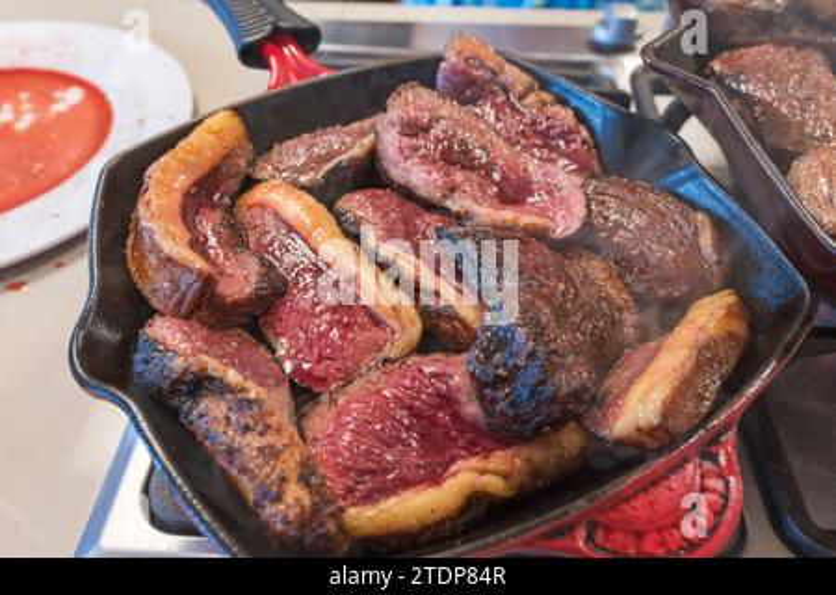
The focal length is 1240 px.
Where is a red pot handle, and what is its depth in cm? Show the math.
Position in the image: (660, 514)
Edges: (504, 553), (742, 484)
Size in the image = √((742 - 504)² + (553 - 484)²) = 248 px
True size ≈ 9.2 cm
Distance = focal length × true size / size in the image = 1240 × 9.2 / 248 = 46.0 cm
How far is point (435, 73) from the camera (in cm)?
60.5
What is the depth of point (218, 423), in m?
0.444
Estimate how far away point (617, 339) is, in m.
0.482
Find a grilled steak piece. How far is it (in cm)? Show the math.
Position in the image: (420, 452)
Edges: (309, 441), (576, 460)
Size in the image = √((576 - 309)² + (460 - 441)²) = 268 px
True size ≈ 9.7 cm
Distance = focal length × true size / size in the image = 1240 × 9.7 / 268 = 44.9 cm
